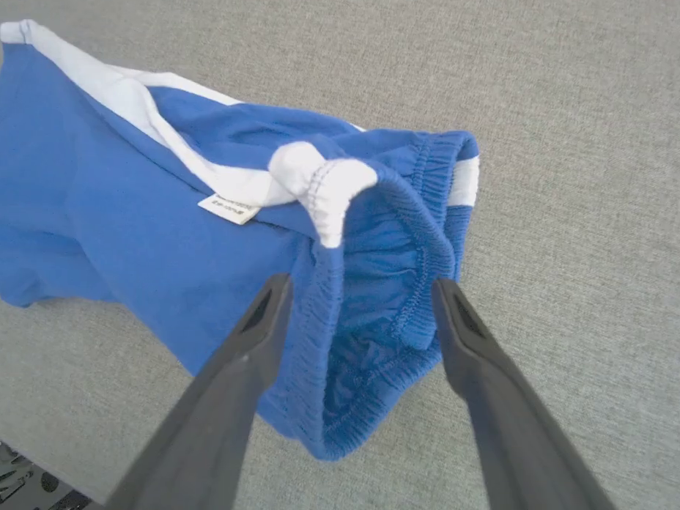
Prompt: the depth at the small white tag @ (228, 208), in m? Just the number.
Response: 0.159

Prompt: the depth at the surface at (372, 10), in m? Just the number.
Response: 0.207

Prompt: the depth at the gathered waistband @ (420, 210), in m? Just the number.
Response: 0.120

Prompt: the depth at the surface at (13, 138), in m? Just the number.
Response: 0.204

